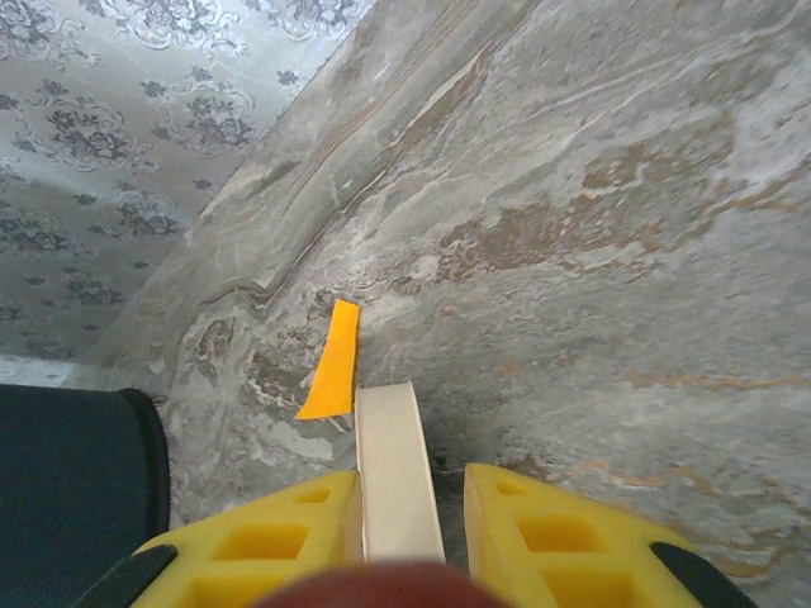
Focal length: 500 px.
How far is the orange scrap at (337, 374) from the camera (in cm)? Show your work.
Real span ≈ 6.1 cm
Opposite edges: (322, 418), (360, 308)
Span in pixels = √((360 - 322)² + (418 - 308)²) = 116 px
Depth = focal length × real span / span in pixels = 500 × 6.1 / 116 = 26.3 cm
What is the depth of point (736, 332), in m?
0.14
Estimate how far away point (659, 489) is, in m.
0.15
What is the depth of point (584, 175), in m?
0.19
